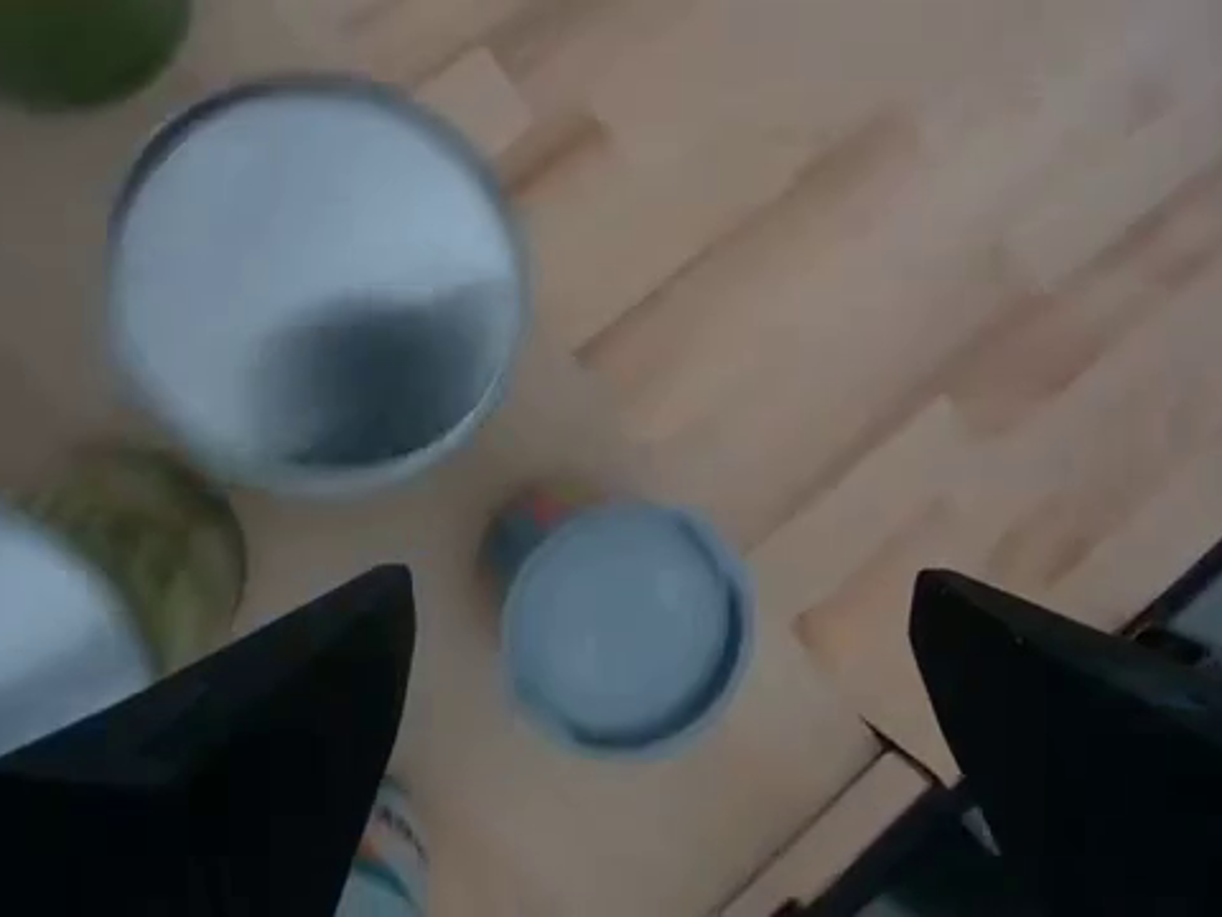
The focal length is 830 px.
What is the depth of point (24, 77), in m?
0.18
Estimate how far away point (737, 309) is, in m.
0.41
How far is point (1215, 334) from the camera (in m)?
0.49
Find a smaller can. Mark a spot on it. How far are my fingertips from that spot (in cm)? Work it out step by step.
Where the fingertips would meet: at (677, 610), depth ≈ 11.0 cm
Smaller can: at (622, 620), depth ≈ 20.2 cm
Forward = object depth - fingertip depth = 20.2 - 11.0 = 9.2 cm
Right of the fingertips ≈ -0.5 cm
Down from the fingertips ≈ 1.9 cm
Total distance = sqrt(forward^2 + right^2 + down^2) = sqrt(9.2^2 + (-0.5)^2 + 1.9^2) = 9.4 cm
